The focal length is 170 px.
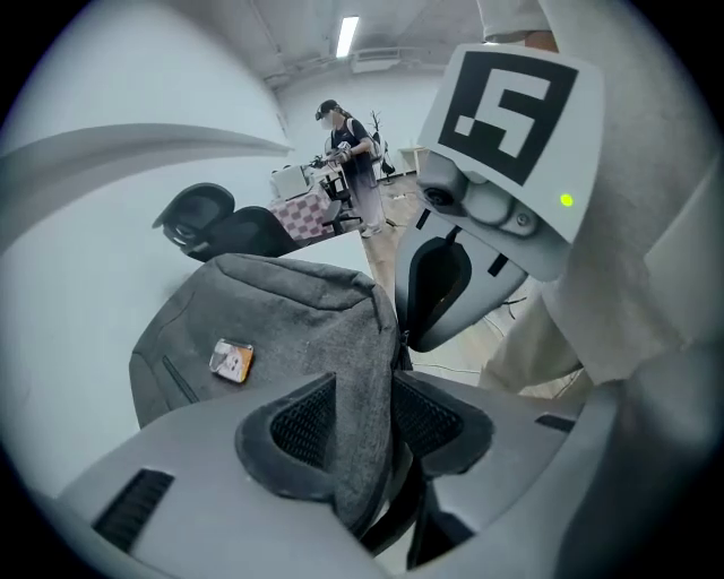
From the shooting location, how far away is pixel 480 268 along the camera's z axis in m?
0.088

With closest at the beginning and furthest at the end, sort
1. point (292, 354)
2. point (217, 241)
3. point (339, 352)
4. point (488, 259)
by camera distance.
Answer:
point (488, 259), point (339, 352), point (292, 354), point (217, 241)

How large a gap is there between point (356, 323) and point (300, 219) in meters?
1.566

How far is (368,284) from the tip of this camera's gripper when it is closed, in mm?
77

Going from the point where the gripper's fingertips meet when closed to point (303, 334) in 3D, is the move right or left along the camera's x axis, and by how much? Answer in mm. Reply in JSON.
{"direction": "left", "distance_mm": 70}

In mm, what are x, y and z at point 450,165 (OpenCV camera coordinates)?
(42, -60, 67)

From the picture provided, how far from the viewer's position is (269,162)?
1.894 metres

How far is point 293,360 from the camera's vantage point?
0.492 feet

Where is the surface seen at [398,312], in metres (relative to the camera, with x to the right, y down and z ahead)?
(0.030, 0.020, 0.143)

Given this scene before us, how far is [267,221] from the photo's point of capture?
0.456 meters

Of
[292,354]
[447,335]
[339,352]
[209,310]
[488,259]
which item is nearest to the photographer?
[488,259]

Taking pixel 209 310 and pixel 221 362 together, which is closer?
pixel 221 362

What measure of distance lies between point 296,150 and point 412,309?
4789 millimetres

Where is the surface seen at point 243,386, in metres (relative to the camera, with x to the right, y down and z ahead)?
(-0.127, 0.104, 0.146)

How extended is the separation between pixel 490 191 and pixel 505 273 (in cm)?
4.3

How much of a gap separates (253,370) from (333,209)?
0.916m

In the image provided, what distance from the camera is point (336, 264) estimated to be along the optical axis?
0.332m

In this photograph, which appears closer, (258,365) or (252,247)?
(258,365)

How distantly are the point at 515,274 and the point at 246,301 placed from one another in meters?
0.271

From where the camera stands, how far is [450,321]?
4.17 inches

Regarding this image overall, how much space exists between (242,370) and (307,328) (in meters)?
0.087

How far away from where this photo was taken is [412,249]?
0.127 m

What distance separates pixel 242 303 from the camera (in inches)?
7.90

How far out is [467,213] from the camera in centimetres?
8.0

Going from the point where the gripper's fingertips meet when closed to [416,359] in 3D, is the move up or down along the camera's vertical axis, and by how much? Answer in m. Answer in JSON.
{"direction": "down", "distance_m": 0.301}

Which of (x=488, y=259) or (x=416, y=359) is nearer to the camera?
(x=488, y=259)

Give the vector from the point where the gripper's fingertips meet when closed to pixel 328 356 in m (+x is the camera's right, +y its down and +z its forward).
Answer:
(-0.036, 0.001, 0.021)
